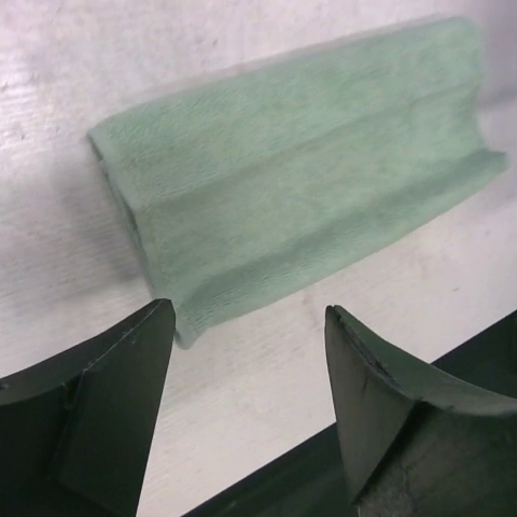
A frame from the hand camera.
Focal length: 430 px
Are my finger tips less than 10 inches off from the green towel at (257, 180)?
Yes
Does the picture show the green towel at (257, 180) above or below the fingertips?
Above
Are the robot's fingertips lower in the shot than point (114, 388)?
No
